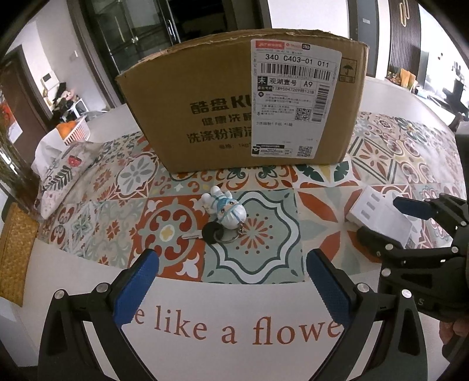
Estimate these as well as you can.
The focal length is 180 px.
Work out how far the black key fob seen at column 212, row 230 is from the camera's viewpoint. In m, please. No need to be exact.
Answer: 0.18
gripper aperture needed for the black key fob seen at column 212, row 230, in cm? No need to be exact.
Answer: 2
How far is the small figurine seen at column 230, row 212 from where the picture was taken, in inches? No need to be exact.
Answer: 6
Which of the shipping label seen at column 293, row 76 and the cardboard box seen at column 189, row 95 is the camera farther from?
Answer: cardboard box
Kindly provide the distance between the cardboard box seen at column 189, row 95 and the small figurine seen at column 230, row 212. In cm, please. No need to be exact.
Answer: 11
